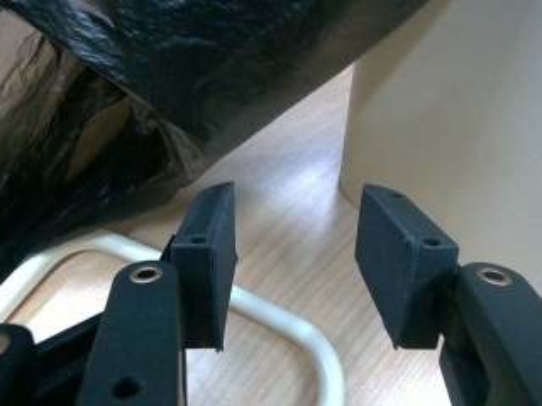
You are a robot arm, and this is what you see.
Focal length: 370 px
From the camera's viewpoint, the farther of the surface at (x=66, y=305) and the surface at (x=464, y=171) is the surface at (x=66, y=305).
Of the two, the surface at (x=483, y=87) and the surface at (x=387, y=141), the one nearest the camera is the surface at (x=483, y=87).
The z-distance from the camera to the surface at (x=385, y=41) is thirteen centimetres.
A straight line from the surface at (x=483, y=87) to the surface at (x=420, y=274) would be seven centimetres long.
